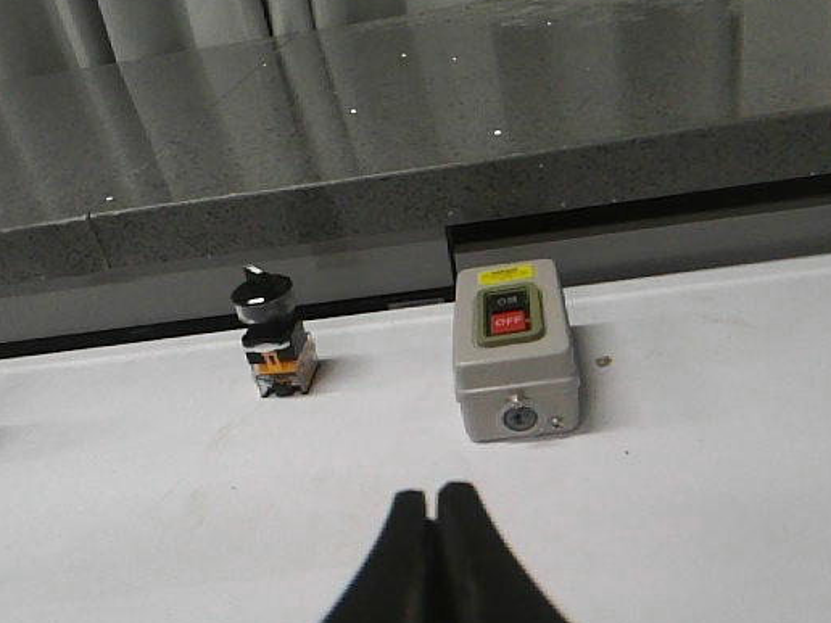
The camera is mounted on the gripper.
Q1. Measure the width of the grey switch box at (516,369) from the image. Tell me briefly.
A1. Somewhere near 0.056 m.

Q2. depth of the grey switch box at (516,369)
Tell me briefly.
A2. Roughly 0.368 m from the viewpoint.

